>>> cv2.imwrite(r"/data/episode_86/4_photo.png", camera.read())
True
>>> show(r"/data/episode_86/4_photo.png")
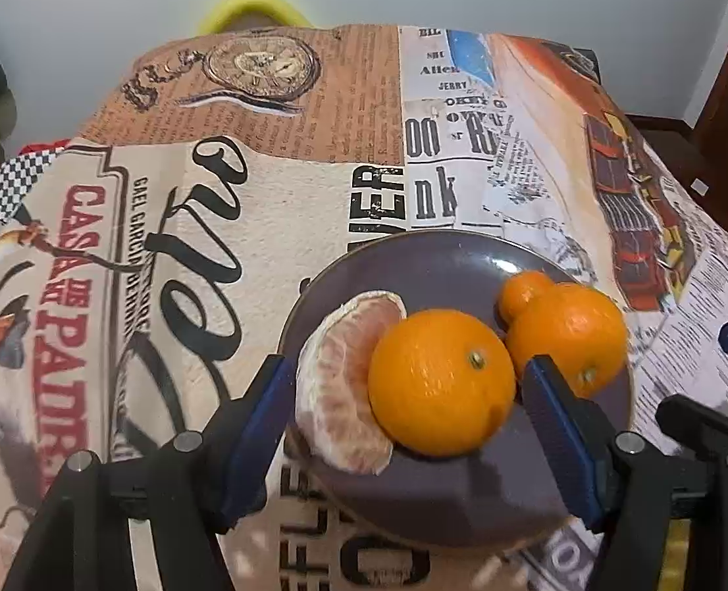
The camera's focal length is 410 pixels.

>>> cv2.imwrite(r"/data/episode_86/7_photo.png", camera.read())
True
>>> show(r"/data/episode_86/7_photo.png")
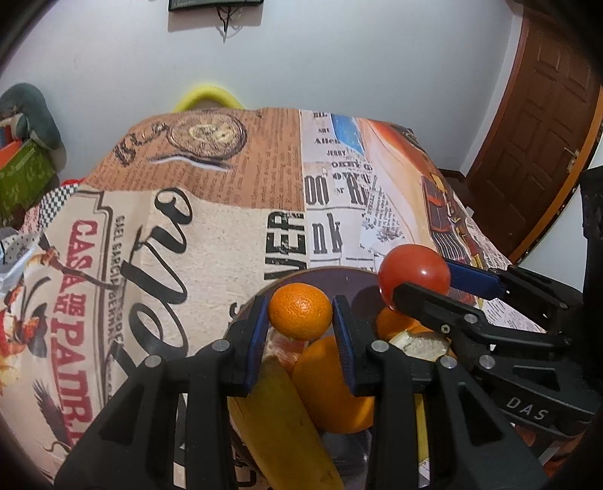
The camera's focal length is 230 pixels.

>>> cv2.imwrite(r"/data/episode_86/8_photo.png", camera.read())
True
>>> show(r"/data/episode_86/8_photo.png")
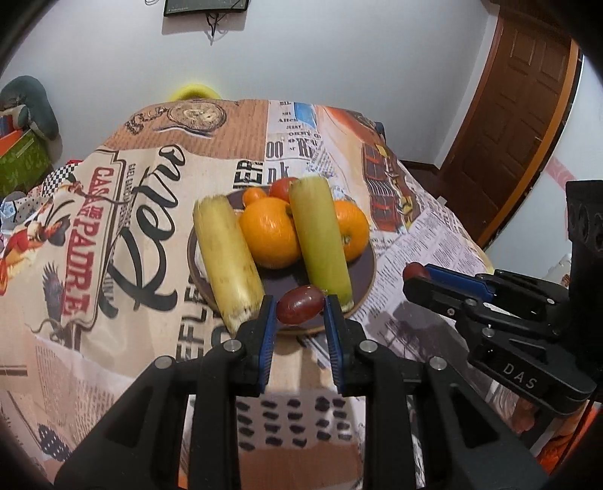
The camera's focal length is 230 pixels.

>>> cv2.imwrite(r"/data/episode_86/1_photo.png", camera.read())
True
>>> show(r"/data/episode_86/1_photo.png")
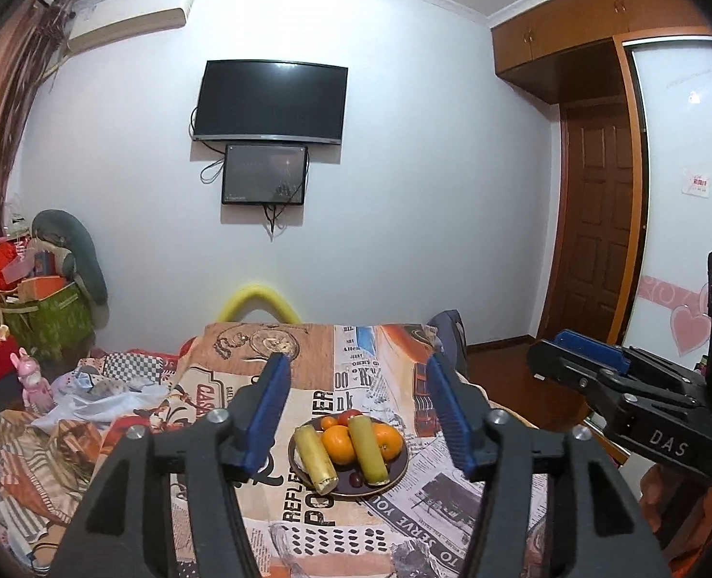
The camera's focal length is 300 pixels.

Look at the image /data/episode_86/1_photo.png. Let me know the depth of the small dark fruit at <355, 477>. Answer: That's 383 mm.
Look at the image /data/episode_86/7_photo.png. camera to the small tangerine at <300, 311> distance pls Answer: I'd say 106 mm.
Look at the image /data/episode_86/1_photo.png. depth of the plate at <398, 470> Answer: Depth: 390 mm.
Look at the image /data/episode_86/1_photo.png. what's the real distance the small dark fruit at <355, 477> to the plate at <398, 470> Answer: ~67 mm
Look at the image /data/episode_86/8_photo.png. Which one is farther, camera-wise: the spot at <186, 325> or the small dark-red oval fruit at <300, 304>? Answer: That's the spot at <186, 325>.
